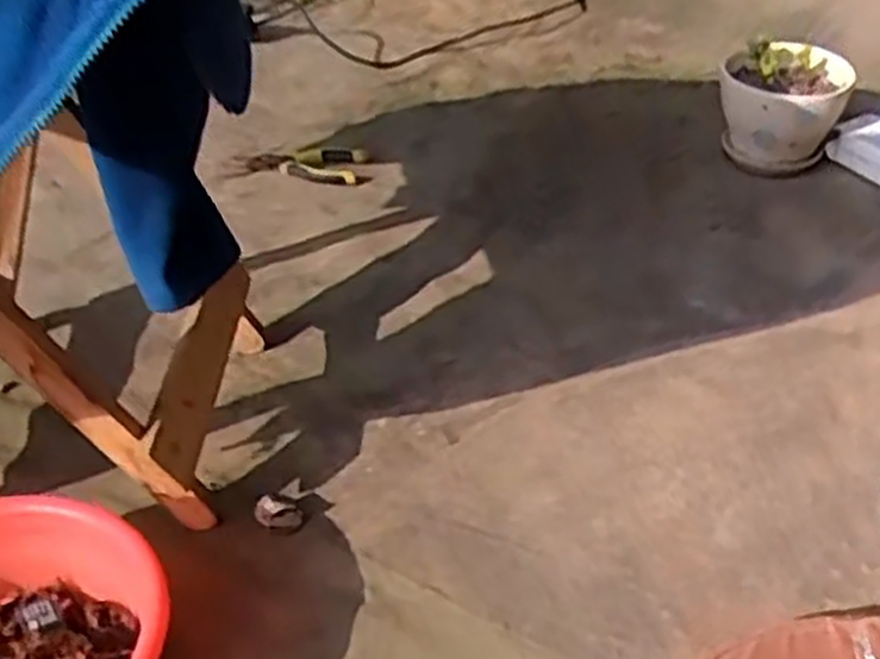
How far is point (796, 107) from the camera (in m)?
1.18
